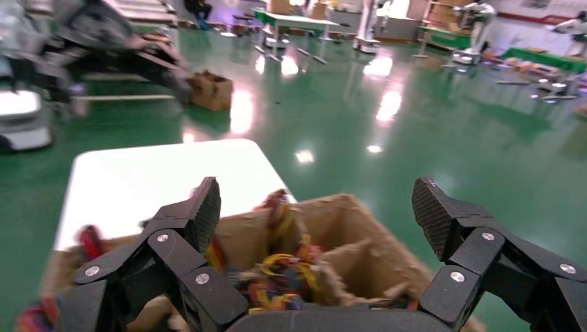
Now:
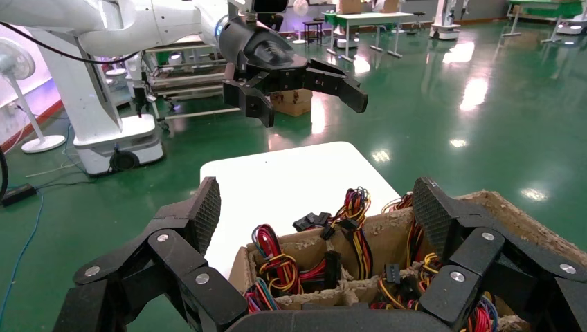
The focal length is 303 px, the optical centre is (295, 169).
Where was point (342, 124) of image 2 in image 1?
[262, 122]
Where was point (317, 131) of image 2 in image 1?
[237, 127]
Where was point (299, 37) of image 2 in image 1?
[228, 29]
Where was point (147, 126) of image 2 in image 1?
[29, 106]
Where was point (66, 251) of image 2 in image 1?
out of view
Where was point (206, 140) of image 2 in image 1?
[110, 127]
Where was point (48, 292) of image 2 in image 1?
out of view
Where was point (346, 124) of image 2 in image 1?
[266, 123]
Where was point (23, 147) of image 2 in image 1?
out of view
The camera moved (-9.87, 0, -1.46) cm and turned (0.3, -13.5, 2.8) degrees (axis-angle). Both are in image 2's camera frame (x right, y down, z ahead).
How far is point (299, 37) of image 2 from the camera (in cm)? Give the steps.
In image 1: (228, 29)
Lens distortion: small
With the camera's turn undone = (228, 29) rotated by (-0.3, 13.5, -2.8) degrees = (294, 36)
Disparity in x = 294 - 299 = -5 px, too small to triangulate
Depth ~ 636.4 cm
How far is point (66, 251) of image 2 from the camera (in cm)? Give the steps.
In image 1: out of view, so can't triangulate
Depth ~ 153.2 cm
